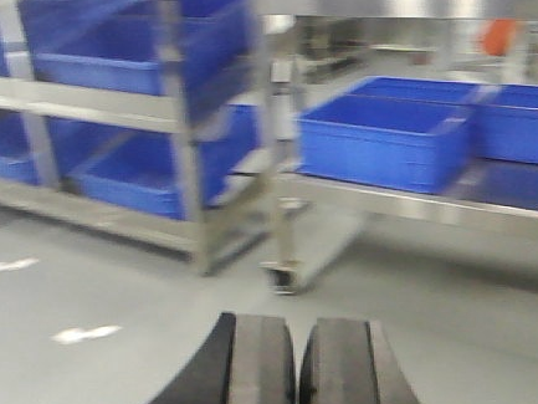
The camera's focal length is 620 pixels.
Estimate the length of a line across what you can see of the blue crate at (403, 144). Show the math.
Real size ≈ 46.3 cm
Edges: (301, 133), (469, 152)
Size in the image = √((469 − 301)² + (152 − 133)²) = 169 px
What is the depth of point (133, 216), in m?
1.996
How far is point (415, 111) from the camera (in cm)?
184.2
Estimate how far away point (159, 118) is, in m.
1.750
